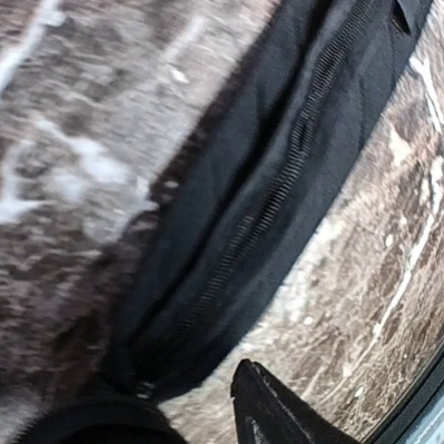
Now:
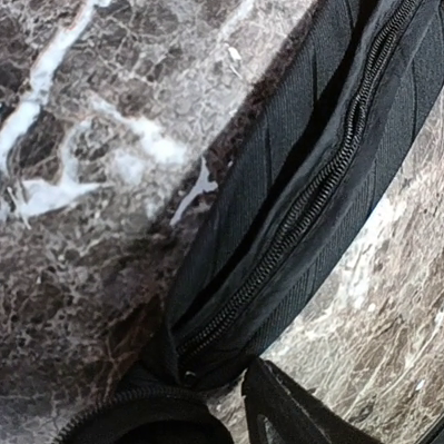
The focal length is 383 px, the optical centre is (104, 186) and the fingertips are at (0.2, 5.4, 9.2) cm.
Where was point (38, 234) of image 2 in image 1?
out of view
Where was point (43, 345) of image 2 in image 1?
out of view
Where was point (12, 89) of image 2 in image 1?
out of view
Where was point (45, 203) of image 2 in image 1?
out of view
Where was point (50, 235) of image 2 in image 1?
out of view
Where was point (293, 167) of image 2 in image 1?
[237, 186]
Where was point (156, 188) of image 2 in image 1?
[94, 207]
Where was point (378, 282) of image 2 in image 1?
[315, 297]
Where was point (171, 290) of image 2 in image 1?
[117, 305]
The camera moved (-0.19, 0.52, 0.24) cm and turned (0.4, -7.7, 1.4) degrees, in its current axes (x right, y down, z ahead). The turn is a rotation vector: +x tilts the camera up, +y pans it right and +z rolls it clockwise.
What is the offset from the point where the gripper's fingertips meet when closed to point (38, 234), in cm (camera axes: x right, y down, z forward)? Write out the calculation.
In image 1: out of view, so can't triangulate
Depth by eye ≈ 9.2 cm
Right of the camera = (x - centre x) · depth / focal length = (38 - 104) · 9.2 / 383 = -1.6 cm
Down from the camera = (y - centre y) · depth / focal length = (234 - 186) · 9.2 / 383 = 1.2 cm
From the fingertips = (right, down, depth) - fingertips = (-1.6, 1.2, 9.2) - (0.2, 5.4, 9.2) = (-1.8, -4.2, 0.0) cm
Between the fingers? no
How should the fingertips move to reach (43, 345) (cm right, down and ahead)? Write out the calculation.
In image 1: out of view, so can't triangulate
Depth by eye ≈ 9.5 cm
Right of the camera ≈ -1.6 cm
Down from the camera ≈ 4.2 cm
From the fingertips = (right, down, depth) - fingertips = (-1.6, 4.2, 9.5) - (0.2, 5.4, 9.2) = (-1.8, -1.2, 0.3) cm
Between the fingers? maybe
